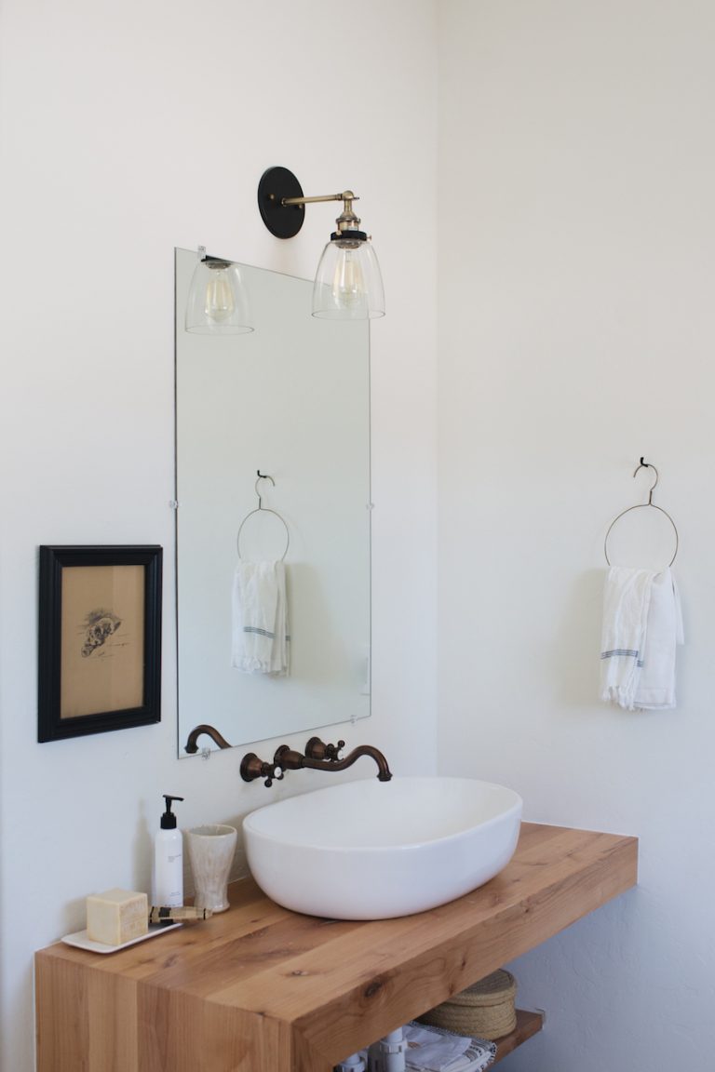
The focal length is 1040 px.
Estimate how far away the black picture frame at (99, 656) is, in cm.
170.3
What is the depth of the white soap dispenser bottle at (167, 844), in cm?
174.2
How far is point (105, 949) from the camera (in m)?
1.611
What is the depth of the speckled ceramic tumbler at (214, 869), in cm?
179.8
